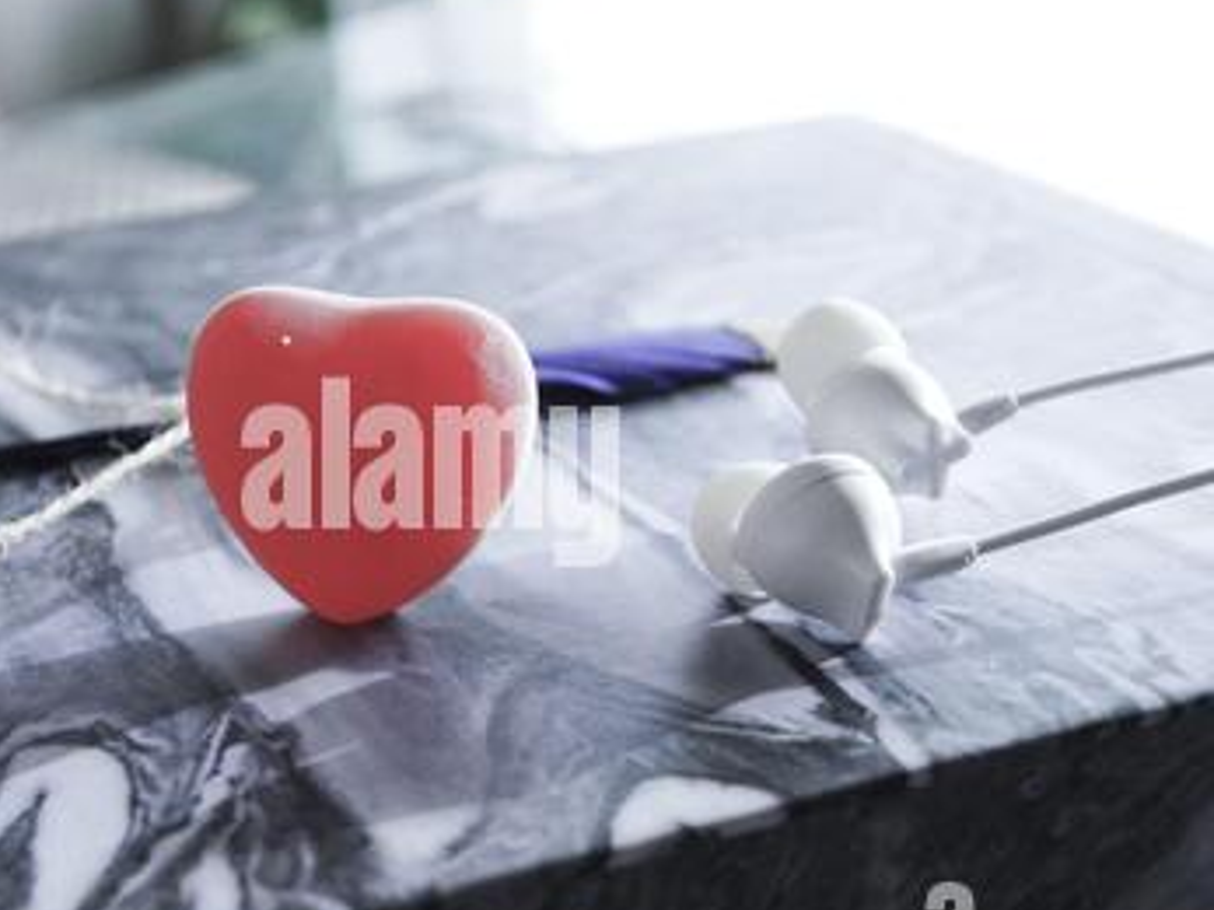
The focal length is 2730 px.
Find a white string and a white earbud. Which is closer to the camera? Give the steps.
White string: at (36, 519), depth ≈ 25.7 cm
White earbud: at (813, 540), depth ≈ 22.9 cm
Comparison: 22.9 < 25.7
Closer to the camera: white earbud
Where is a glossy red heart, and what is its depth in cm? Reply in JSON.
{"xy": [358, 439], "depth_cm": 23.4}
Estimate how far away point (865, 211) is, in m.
0.33
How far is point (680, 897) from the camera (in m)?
0.21
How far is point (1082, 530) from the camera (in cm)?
24.8
